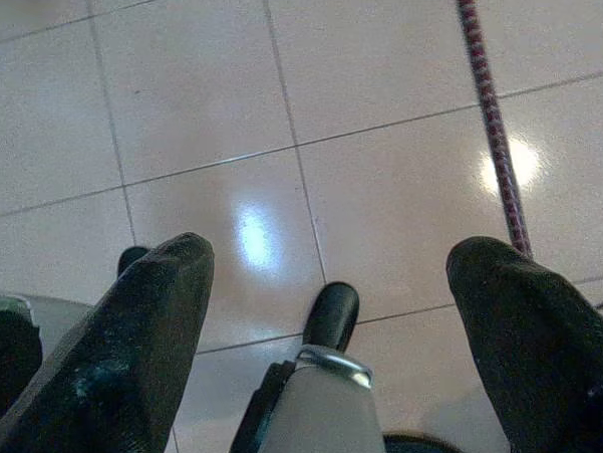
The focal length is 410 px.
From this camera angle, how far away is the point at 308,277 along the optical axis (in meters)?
0.641

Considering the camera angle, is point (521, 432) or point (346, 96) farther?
point (346, 96)

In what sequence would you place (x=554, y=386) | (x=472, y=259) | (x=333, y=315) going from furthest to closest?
(x=333, y=315) → (x=472, y=259) → (x=554, y=386)

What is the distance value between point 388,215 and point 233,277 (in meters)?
0.269

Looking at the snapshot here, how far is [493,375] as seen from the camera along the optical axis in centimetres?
8.2

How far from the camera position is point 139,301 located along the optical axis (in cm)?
6.6

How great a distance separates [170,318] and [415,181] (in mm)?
605

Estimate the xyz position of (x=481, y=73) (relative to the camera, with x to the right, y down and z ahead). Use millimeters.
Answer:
(280, -238, 625)

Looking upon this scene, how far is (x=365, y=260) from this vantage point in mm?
636

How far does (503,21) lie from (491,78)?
0.091 metres

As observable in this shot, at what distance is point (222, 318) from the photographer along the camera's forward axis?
0.650 metres

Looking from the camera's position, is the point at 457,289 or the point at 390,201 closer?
the point at 457,289

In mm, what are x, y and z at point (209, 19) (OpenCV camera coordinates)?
(-153, -343, 657)

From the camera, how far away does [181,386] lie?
0.076m

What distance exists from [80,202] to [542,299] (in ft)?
2.394

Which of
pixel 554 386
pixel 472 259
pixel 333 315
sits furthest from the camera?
pixel 333 315

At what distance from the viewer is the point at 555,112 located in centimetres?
62.0

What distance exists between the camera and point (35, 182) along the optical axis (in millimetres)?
673

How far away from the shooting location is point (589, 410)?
2.26 inches

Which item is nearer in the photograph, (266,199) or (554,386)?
(554,386)

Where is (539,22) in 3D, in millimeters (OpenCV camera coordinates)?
(368, -316, 622)

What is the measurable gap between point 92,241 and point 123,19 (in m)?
0.377

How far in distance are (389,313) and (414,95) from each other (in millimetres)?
346
